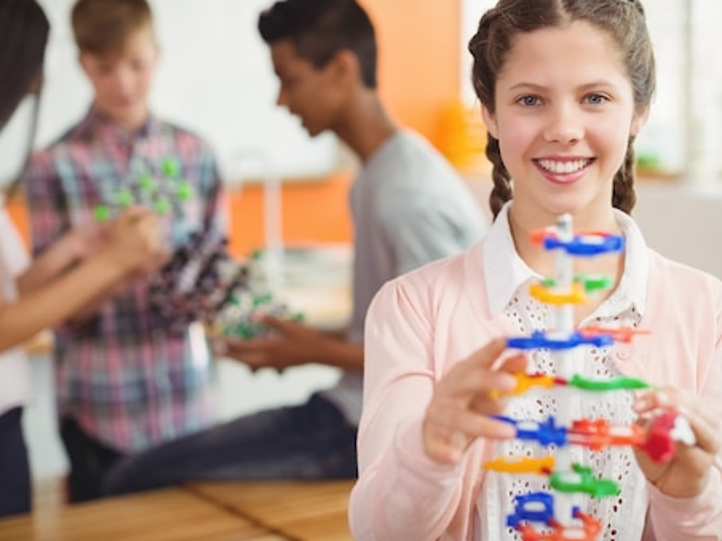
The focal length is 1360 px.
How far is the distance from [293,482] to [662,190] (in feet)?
11.2

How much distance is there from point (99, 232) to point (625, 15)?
5.65ft

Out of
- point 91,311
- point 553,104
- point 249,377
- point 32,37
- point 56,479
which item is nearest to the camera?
point 553,104

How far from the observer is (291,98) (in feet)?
9.42

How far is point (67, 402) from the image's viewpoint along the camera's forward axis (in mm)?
3350

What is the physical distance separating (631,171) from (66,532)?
129 centimetres

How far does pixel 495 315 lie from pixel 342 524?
103cm

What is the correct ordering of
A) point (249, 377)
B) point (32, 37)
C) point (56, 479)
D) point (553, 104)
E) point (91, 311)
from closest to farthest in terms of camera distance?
point (553, 104), point (32, 37), point (91, 311), point (56, 479), point (249, 377)

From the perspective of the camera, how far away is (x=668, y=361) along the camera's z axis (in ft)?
4.98

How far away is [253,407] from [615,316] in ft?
11.7

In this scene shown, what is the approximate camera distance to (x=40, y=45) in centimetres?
256

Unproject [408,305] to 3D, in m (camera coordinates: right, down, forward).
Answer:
(0.05, 0.04, 1.58)

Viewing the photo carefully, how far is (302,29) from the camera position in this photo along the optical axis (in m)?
2.83

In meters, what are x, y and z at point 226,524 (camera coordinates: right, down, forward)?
(-0.25, 0.46, 2.50)

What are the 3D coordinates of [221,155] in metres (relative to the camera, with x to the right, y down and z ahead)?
(-0.63, -0.52, 6.18)

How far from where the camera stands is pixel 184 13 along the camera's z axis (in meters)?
6.01

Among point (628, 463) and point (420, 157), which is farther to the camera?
point (420, 157)

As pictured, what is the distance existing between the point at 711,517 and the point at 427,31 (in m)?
5.78

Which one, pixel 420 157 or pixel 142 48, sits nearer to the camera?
pixel 420 157

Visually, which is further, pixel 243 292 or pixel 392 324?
pixel 243 292

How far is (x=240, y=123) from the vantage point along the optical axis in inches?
247

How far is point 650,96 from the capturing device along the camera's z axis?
5.19 feet

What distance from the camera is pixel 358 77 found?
112 inches
